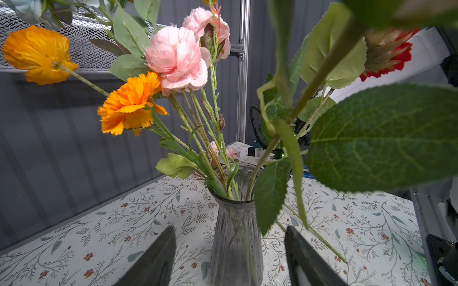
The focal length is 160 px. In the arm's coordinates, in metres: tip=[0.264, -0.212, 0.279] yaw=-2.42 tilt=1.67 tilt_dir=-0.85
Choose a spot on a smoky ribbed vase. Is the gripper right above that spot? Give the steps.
Smoky ribbed vase: pixel (236, 264)
Going straight down, the gripper lands: below the image
Offset right in the image ≈ 0.011 m
Offset up in the image ≈ 0.102 m
Image right, in the arm's axes = (cos(yaw), sin(yaw)) = (cos(-2.42), sin(-2.42)) = (-0.751, -0.661)
Image up, in the arm's axes = (-sin(yaw), cos(yaw)) = (0.661, -0.751)
Move = offset right * image right + offset up * image up = 0.011 * (-0.751, -0.661) + 0.102 * (0.661, -0.751) = (0.059, -0.084) m
Goal = tip + move = (0.264, -0.212) + (0.059, -0.084) = (0.323, -0.296) m
Distance to move = sqrt(0.059^2 + (-0.084)^2) = 0.103 m
Lined up (within 0.02 m)? 0.103 >= 0.02, so no
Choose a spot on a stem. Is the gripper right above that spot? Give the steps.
Stem: pixel (59, 66)
Going straight down, the gripper lands: below the image
Offset right in the image ≈ -0.199 m
Offset up in the image ≈ 0.136 m
Image right, in the arm's axes = (cos(yaw), sin(yaw)) = (cos(-2.42), sin(-2.42)) = (-0.751, -0.661)
Image up, in the arm's axes = (-sin(yaw), cos(yaw)) = (0.661, -0.751)
Move = offset right * image right + offset up * image up = -0.199 * (-0.751, -0.661) + 0.136 * (0.661, -0.751) = (0.239, 0.029) m
Goal = tip + move = (0.264, -0.212) + (0.239, 0.029) = (0.503, -0.183) m
Distance to move = sqrt(0.239^2 + 0.029^2) = 0.241 m
Lined up (within 0.02 m)? 0.241 >= 0.02, so no
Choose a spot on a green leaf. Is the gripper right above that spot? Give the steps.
Green leaf: pixel (325, 34)
Going straight down, the gripper lands: below the image
Offset right in the image ≈ 0.111 m
Offset up in the image ≈ 0.140 m
Image right, in the arm's axes = (cos(yaw), sin(yaw)) = (cos(-2.42), sin(-2.42)) = (-0.751, -0.661)
Image up, in the arm's axes = (-sin(yaw), cos(yaw)) = (0.661, -0.751)
Move = offset right * image right + offset up * image up = 0.111 * (-0.751, -0.661) + 0.140 * (0.661, -0.751) = (0.009, -0.179) m
Goal = tip + move = (0.264, -0.212) + (0.009, -0.179) = (0.273, -0.391) m
Distance to move = sqrt(0.009^2 + (-0.179)^2) = 0.179 m
Lined up (within 0.02 m)? 0.179 >= 0.02, so no
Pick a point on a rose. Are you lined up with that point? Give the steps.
Rose: pixel (177, 58)
Going straight down, the gripper lands: below the image
Offset right in the image ≈ -0.051 m
Offset up in the image ≈ 0.109 m
Image right, in the arm's axes = (cos(yaw), sin(yaw)) = (cos(-2.42), sin(-2.42)) = (-0.751, -0.661)
Image up, in the arm's axes = (-sin(yaw), cos(yaw)) = (0.661, -0.751)
Move = offset right * image right + offset up * image up = -0.051 * (-0.751, -0.661) + 0.109 * (0.661, -0.751) = (0.110, -0.048) m
Goal = tip + move = (0.264, -0.212) + (0.110, -0.048) = (0.374, -0.260) m
Distance to move = sqrt(0.110^2 + (-0.048)^2) = 0.120 m
Lined up (within 0.02 m)? 0.120 >= 0.02, so no
